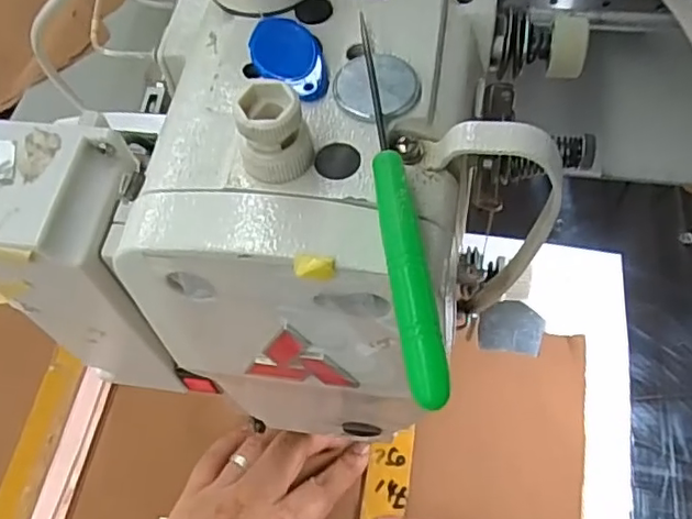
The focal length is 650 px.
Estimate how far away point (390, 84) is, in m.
0.185
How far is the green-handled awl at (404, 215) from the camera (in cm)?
16.6
